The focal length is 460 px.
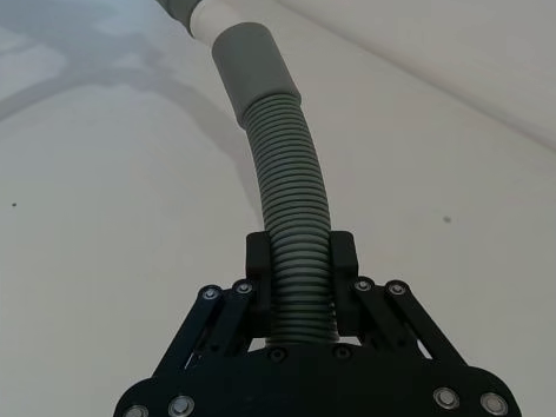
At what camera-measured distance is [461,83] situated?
0.44m

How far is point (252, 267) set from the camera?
15.5 centimetres

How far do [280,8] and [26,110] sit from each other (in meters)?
0.32

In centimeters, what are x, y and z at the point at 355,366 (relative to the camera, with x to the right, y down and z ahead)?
(1.9, 3.9, 11.7)

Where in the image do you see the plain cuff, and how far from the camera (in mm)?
(251,71), 187 mm

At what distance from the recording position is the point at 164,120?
386 mm

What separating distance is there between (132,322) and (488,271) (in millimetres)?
224

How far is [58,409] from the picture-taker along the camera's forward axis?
0.22m

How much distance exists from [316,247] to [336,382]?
0.06m

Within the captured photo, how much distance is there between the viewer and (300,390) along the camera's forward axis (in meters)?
0.11

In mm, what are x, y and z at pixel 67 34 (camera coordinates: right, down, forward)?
(-222, -184, 480)

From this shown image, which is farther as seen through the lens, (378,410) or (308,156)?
(308,156)

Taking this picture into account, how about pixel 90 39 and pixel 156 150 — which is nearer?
pixel 156 150

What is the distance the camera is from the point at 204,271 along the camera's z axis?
0.939ft

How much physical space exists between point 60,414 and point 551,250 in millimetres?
315

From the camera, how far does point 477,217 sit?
337mm

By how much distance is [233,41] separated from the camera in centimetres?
19.6

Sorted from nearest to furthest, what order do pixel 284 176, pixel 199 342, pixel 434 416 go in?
pixel 434 416 < pixel 199 342 < pixel 284 176
